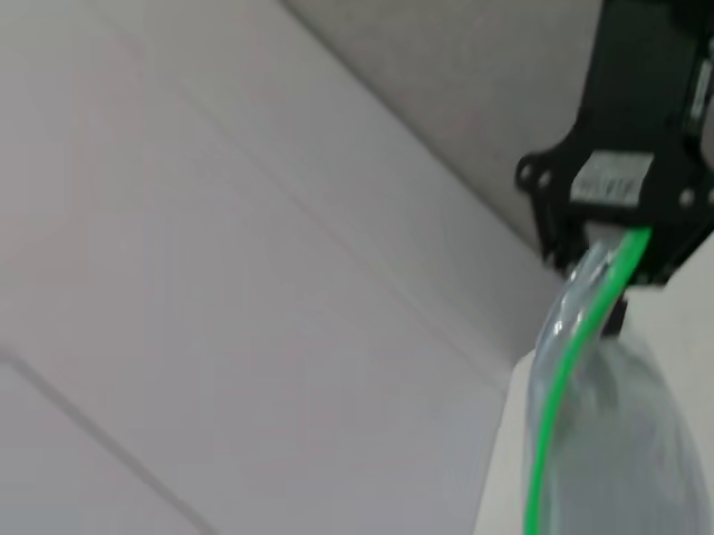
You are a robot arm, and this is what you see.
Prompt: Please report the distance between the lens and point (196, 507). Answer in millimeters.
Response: 448

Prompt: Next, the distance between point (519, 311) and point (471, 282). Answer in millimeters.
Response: 84

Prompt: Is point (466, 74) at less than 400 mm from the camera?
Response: No

